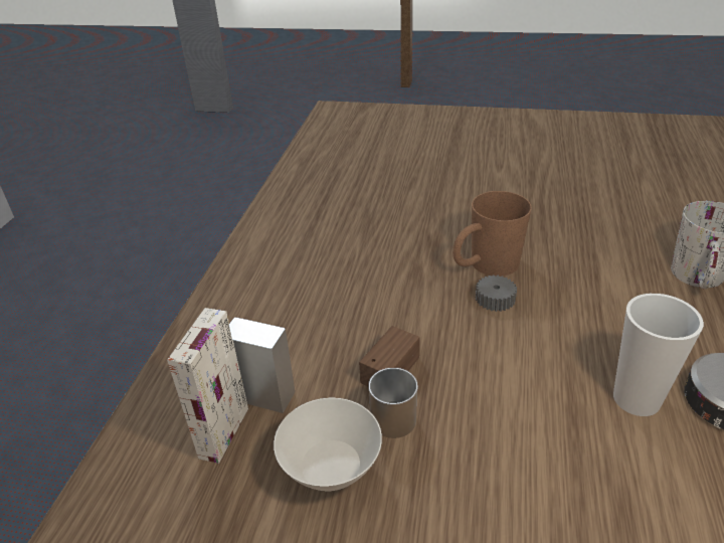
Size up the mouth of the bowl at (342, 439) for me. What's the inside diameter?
Roughly 9.6 cm
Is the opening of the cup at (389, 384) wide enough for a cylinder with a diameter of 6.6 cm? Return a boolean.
False
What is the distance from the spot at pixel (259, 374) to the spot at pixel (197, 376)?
Roughly 9.6 cm
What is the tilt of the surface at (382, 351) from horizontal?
Roughly 0 deg
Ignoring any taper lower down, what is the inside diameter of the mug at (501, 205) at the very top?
Roughly 7.2 cm
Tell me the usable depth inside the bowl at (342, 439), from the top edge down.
Roughly 3.8 cm
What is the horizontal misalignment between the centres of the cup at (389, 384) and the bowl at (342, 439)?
Roughly 8.3 cm
